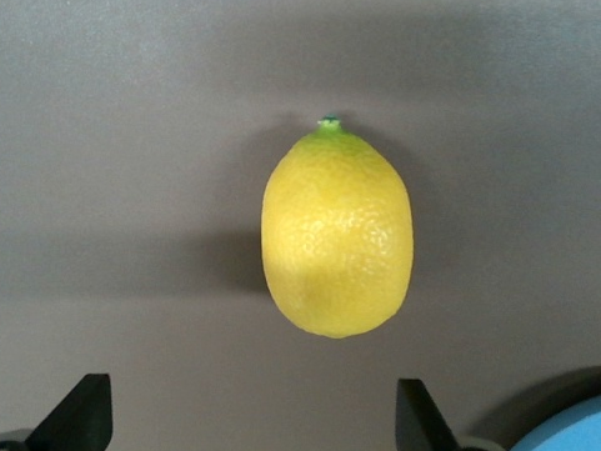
* **point (412, 344) depth beyond the lemon at (339, 232):** 9 cm
* **viewer distance to point (280, 290):** 19 cm
* **point (29, 38) observed depth:** 20 cm
* **point (224, 374) distance from lens:** 27 cm
* **the lemon at (339, 232) to point (280, 290) straight line:** 4 cm
* **distance point (470, 141) to point (209, 36):** 13 cm
* **est. distance point (412, 344) to point (33, 4):** 24 cm
* **nearest pick (point (33, 4), point (470, 141)):** point (33, 4)
